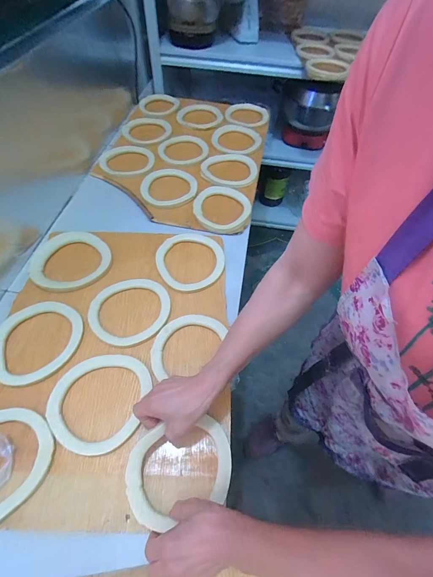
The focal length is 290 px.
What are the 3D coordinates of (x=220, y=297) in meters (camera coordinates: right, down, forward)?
(0.008, 0.020, 0.635)

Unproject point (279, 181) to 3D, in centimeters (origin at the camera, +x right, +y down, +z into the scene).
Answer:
(39.9, -67.8, 182.4)

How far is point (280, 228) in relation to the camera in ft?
6.17

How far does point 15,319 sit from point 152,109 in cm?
98.9

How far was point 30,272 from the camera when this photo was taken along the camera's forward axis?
25.49 inches

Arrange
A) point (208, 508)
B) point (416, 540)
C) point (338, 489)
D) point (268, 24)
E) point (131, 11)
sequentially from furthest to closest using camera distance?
point (268, 24), point (338, 489), point (131, 11), point (208, 508), point (416, 540)

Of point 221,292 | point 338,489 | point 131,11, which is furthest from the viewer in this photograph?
point 338,489

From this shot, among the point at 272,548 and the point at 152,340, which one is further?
the point at 152,340

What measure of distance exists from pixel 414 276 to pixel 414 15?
0.542ft

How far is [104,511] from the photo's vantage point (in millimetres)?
420

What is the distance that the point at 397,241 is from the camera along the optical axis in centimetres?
22.3

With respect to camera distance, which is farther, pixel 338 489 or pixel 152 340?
pixel 338 489

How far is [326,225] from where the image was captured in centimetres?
28.5

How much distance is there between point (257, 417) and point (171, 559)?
930 mm

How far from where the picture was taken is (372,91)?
20.2cm

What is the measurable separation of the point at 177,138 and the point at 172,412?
93.0 centimetres

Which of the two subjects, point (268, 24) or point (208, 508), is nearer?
point (208, 508)

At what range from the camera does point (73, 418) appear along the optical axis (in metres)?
0.49

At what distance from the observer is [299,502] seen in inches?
42.20

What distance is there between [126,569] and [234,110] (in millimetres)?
1380

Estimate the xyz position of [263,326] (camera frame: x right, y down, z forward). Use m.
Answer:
(0.064, 0.052, 0.389)

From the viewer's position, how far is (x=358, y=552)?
241mm

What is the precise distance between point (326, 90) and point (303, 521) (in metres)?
1.81
